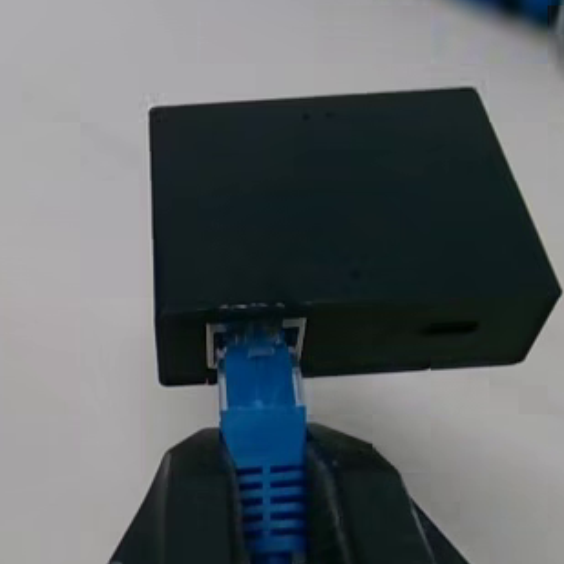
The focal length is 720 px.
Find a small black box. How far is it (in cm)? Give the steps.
Position in the image: (362, 216)
Opposite edges: (154, 247), (531, 223)
Size in pixels = √((531 − 154)² + (247 − 223)²) = 378 px
Actual size ≈ 5.4 cm
Distance from the camera = focal length × actual size / size in pixels = 720 × 5.4 / 378 = 10.3 cm
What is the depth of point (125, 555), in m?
0.070
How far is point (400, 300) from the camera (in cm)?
9.6
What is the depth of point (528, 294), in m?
0.097
